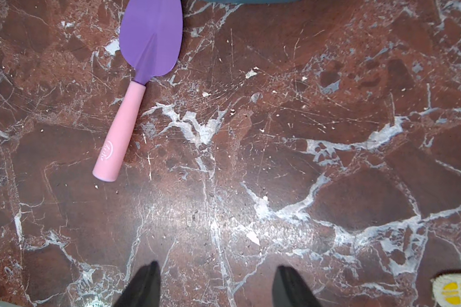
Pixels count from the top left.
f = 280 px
| left or right from the gripper to the pink handle | left |
| the pink handle depth along approach from fingertips (mm) | 195 |
